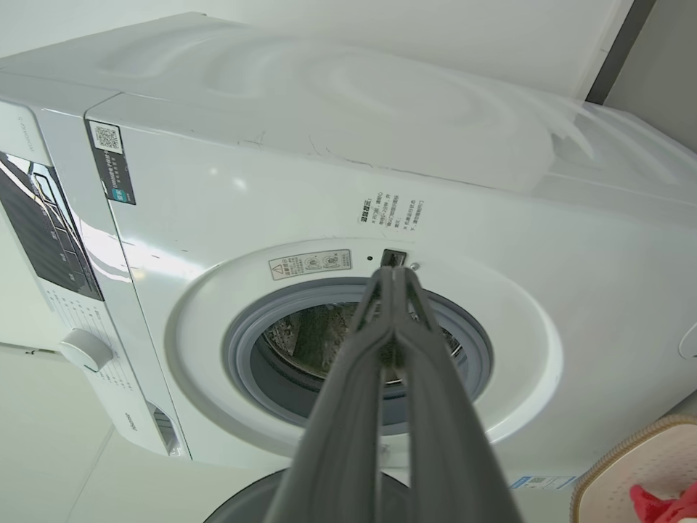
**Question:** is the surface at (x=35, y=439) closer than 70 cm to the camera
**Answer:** nope

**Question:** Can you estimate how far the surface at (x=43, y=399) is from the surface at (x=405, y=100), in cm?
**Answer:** 143.9

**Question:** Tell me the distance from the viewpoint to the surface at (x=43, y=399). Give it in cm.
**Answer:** 120.2

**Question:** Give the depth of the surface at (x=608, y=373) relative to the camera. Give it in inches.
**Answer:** 15.9

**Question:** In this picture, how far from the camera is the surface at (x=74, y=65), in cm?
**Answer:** 32.4

